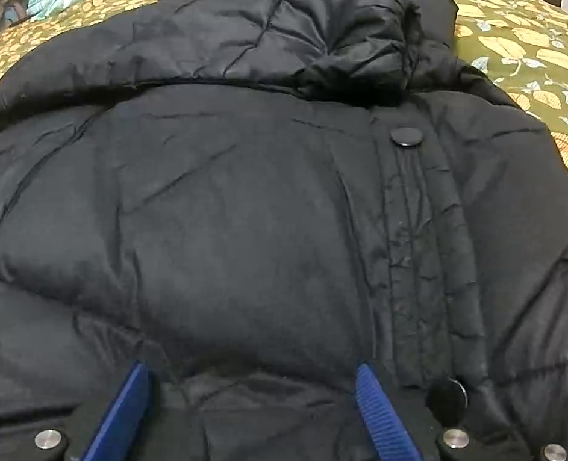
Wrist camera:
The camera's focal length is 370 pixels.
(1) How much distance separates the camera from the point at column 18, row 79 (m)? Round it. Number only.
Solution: 0.24
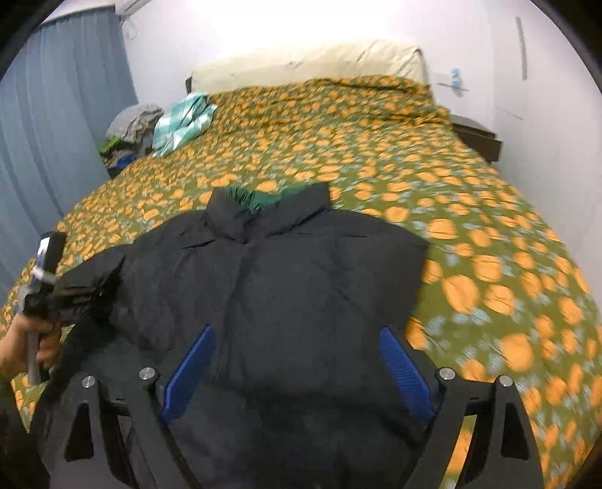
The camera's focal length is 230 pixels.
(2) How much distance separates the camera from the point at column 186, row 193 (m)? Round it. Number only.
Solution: 0.56
